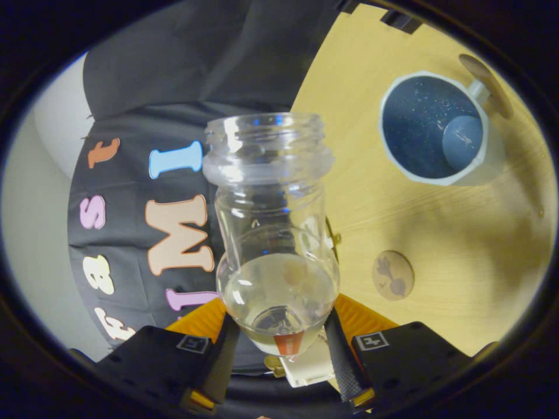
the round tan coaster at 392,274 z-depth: 23.7 cm
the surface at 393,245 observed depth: 24.2 cm
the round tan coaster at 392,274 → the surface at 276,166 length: 27.9 cm
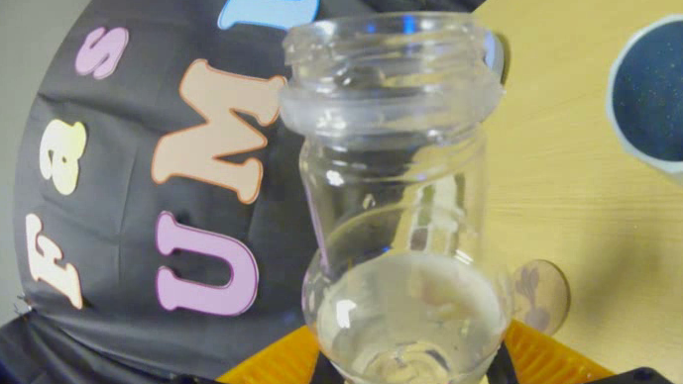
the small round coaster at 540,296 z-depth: 23.6 cm
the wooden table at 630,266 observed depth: 15.9 cm
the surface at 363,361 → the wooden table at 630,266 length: 21.3 cm
